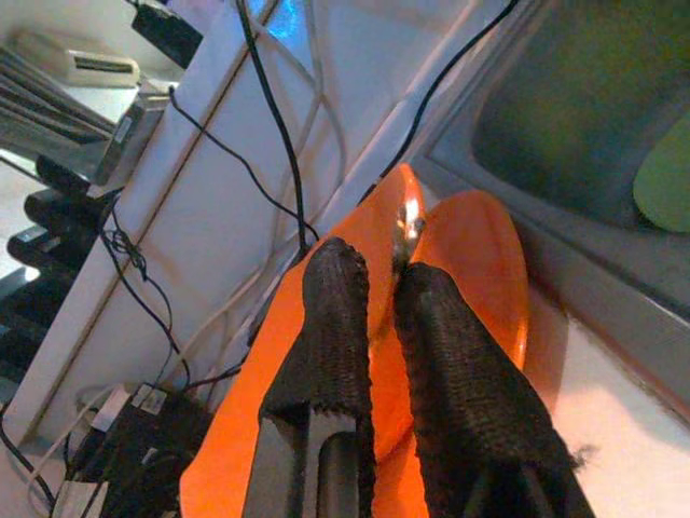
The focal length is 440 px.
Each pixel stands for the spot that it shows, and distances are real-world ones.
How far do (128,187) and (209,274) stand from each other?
0.423 feet

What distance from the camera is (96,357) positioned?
562 millimetres

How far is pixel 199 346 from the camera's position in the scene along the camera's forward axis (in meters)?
0.555

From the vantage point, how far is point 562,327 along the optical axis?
149mm

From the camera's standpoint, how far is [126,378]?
57.6cm

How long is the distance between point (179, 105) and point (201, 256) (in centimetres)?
16.6

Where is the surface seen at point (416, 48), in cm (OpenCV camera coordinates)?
(7.2, -21.8, 43.4)

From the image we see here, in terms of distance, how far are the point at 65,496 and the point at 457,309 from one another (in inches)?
22.32

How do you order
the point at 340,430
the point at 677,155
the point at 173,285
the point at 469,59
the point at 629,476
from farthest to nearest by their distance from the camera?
1. the point at 173,285
2. the point at 469,59
3. the point at 677,155
4. the point at 629,476
5. the point at 340,430

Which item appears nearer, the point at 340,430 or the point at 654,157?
the point at 340,430

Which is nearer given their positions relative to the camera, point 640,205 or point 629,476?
point 629,476

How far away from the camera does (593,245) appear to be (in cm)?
15.6

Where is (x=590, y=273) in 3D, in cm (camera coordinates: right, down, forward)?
(8.5, 0.3, 15.0)

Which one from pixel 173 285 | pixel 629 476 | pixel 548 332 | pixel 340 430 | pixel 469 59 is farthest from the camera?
pixel 173 285

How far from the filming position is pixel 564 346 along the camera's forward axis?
0.474ft

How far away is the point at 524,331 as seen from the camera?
6.00 inches

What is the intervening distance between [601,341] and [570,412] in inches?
0.93

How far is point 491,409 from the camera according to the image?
59 millimetres

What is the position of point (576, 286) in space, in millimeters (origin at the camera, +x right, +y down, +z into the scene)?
(81, 8, 152)

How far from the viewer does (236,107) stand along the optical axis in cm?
43.4

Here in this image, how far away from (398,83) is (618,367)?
39.1 centimetres

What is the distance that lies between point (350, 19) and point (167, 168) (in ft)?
0.783

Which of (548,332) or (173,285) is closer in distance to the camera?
(548,332)
